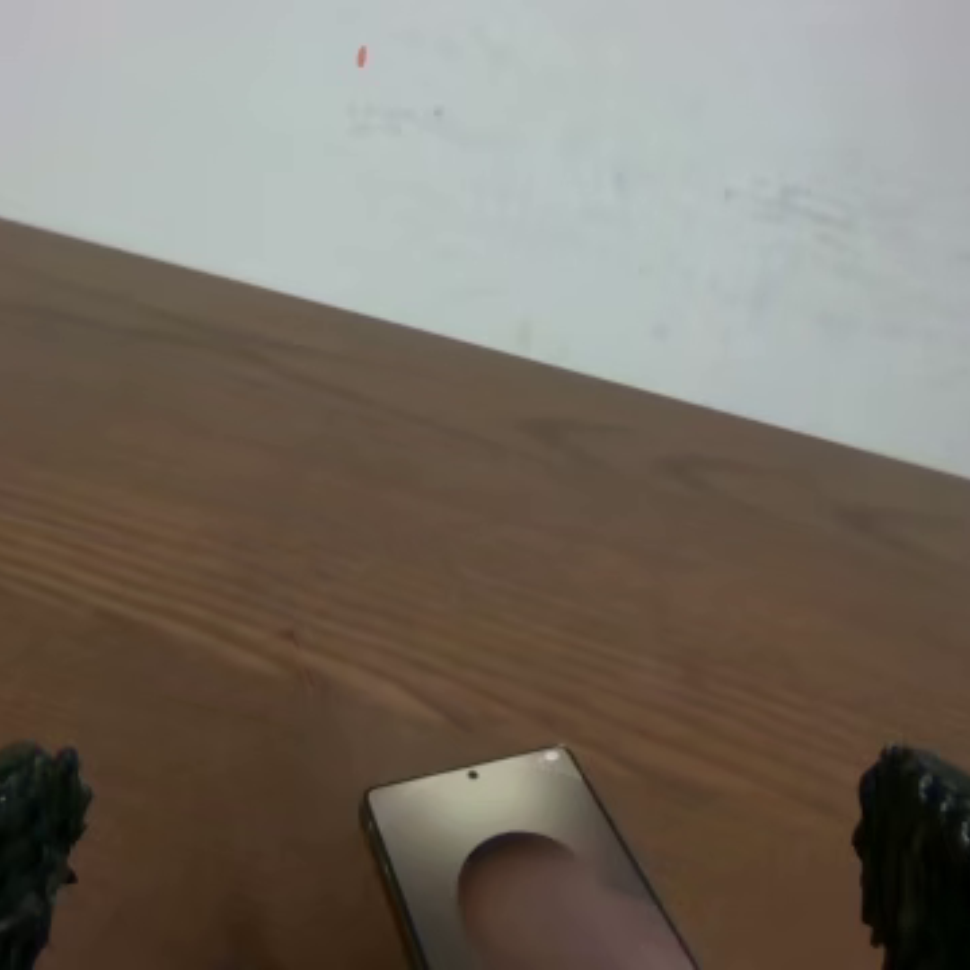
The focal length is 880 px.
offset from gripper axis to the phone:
right 1.3 cm and down 14.9 cm
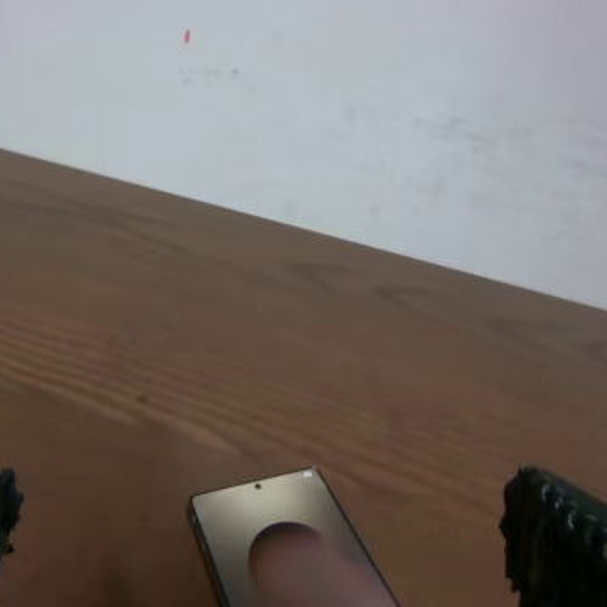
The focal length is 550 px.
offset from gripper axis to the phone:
right 1.1 cm and down 14.8 cm
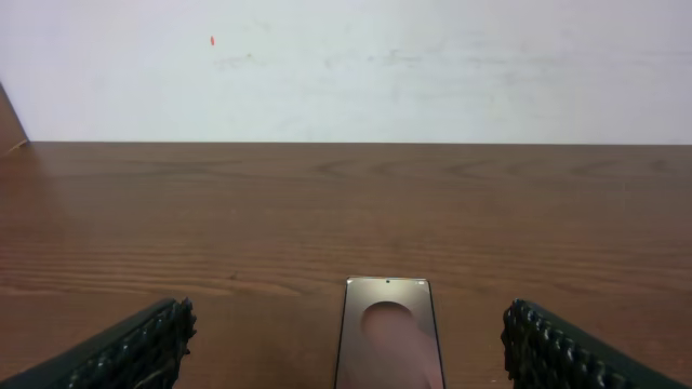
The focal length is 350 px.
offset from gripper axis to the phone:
right 3.1 cm and down 14.7 cm
